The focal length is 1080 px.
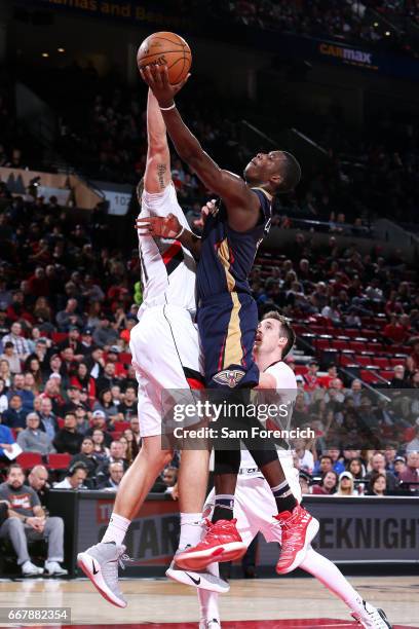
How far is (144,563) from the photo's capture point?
476 inches

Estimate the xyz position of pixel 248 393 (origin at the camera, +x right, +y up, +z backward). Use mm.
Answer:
(208, -424, -5816)

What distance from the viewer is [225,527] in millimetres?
5656

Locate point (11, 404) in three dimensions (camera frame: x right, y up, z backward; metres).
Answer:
(-2.42, -1.10, -13.17)

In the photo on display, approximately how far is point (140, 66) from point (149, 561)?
7.77 meters

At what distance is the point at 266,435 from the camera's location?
589 cm

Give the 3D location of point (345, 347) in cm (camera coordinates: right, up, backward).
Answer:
(275, -67, -2173)

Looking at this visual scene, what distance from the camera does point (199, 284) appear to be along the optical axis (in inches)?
234

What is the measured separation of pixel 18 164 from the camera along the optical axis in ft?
79.1

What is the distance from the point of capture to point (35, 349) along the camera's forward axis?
1502 centimetres

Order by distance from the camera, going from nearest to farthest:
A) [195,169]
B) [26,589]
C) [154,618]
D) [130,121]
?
[195,169] < [154,618] < [26,589] < [130,121]

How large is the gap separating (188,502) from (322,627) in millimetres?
1503

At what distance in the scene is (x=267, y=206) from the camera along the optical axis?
5883mm

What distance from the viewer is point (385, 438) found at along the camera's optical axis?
1633cm

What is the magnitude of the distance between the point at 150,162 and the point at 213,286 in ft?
2.64

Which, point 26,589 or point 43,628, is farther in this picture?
point 26,589

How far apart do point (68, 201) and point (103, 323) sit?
795 cm

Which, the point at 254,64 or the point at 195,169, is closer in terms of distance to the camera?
the point at 195,169

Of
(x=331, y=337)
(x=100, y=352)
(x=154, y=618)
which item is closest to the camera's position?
(x=154, y=618)

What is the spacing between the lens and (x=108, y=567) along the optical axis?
5.70m

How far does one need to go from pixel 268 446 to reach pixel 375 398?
12.2 m

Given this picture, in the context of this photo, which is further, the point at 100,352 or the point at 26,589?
the point at 100,352

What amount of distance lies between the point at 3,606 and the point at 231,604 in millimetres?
2077
